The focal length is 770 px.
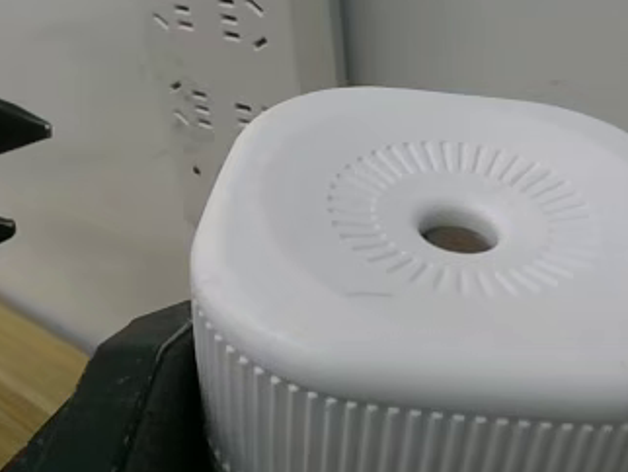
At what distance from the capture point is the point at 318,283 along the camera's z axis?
70 mm

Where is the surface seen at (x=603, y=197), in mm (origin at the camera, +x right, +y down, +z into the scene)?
(34, -4, 88)

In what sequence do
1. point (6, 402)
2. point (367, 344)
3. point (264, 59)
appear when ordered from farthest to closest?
point (6, 402) → point (264, 59) → point (367, 344)

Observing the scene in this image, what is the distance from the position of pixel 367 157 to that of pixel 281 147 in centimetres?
1.0

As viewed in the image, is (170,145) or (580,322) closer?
(580,322)

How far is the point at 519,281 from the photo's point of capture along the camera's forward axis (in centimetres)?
7.4

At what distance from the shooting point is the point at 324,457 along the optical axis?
0.224 feet

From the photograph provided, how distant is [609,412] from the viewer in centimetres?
6.3

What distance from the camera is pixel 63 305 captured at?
0.557 m

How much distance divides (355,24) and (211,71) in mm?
56

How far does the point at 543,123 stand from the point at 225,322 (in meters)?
0.056

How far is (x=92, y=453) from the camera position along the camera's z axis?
0.219ft

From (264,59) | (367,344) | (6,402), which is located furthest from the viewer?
(6,402)

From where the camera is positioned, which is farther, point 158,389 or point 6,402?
point 6,402

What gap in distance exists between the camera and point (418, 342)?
0.064 metres

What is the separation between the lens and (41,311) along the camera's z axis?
1.906 feet

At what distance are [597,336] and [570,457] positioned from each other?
0.035ft

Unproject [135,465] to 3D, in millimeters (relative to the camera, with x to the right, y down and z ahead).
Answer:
(-15, 20, 68)

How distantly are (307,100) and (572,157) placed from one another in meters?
0.036

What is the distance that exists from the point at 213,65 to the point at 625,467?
0.801ft

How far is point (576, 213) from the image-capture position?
85mm

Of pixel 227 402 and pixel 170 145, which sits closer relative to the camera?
pixel 227 402

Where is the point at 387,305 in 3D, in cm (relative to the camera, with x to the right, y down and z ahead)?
(0.7, 0.6, 6.8)
